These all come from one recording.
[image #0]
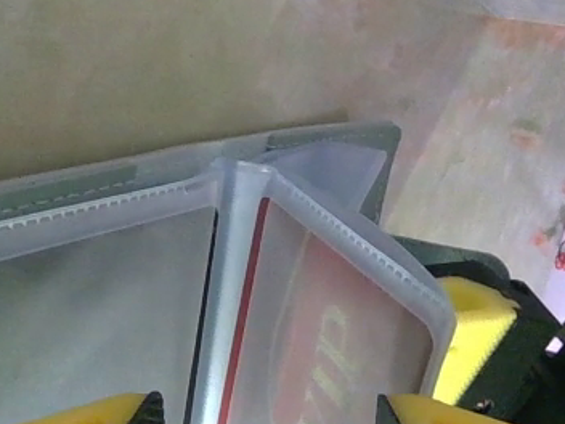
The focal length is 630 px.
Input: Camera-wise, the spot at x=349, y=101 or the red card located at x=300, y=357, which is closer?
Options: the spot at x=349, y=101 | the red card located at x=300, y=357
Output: the red card located at x=300, y=357
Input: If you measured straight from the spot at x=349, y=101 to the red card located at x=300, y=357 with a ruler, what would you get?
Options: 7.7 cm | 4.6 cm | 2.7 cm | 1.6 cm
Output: 7.7 cm
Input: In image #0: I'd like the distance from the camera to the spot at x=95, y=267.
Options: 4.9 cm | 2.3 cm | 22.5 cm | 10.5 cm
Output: 10.5 cm
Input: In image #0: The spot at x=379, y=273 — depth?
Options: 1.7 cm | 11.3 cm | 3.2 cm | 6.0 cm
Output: 11.3 cm
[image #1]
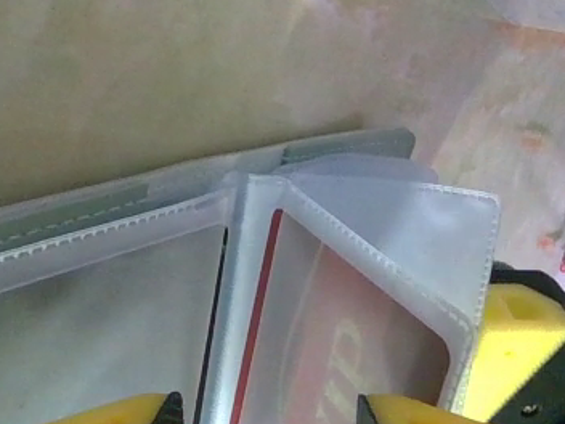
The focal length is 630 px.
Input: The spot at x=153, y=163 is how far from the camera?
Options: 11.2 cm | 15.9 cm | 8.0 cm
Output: 11.2 cm
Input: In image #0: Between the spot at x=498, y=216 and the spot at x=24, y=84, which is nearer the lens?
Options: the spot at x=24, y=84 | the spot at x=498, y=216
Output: the spot at x=24, y=84
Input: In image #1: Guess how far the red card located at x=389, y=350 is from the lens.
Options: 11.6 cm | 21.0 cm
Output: 11.6 cm
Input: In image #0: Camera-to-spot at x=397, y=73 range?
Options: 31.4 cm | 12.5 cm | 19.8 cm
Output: 19.8 cm
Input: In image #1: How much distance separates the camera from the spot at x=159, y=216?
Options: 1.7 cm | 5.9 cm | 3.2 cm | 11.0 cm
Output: 11.0 cm
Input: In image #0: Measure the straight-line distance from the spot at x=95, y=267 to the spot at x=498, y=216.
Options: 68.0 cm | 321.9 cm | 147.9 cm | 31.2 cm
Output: 31.2 cm
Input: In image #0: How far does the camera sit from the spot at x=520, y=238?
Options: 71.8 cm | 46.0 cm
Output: 46.0 cm
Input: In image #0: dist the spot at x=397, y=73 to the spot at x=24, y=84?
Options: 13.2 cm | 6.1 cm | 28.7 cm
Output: 13.2 cm
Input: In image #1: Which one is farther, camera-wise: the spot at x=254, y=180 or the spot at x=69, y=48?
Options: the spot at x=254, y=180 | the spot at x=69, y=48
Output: the spot at x=254, y=180
